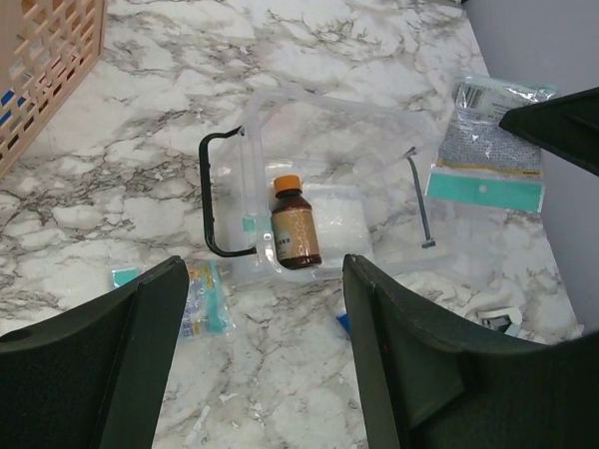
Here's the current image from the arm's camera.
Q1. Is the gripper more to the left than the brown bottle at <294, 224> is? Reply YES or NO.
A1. YES

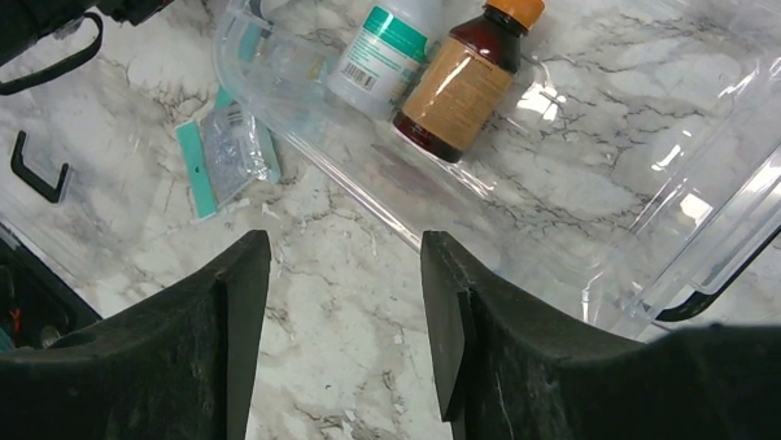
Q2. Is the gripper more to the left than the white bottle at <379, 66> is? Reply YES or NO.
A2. YES

